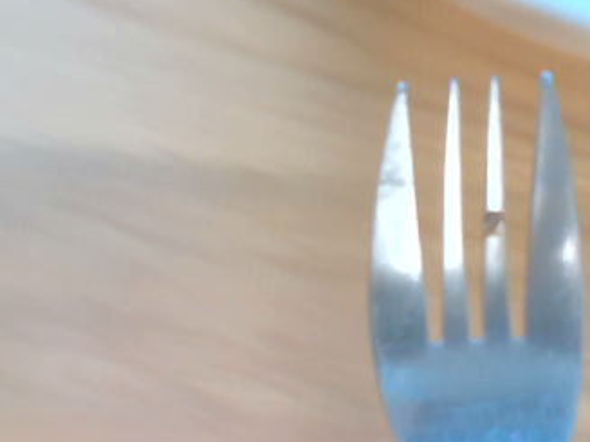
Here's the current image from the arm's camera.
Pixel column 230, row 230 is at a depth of 33.0 cm.
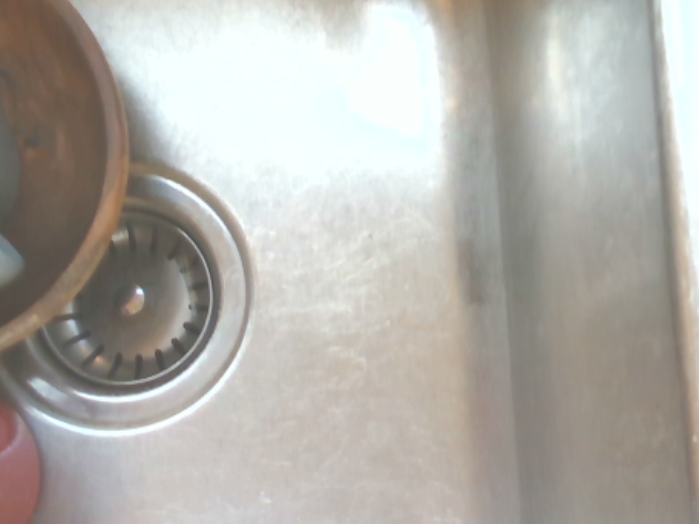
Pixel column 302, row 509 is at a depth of 42.0 cm.
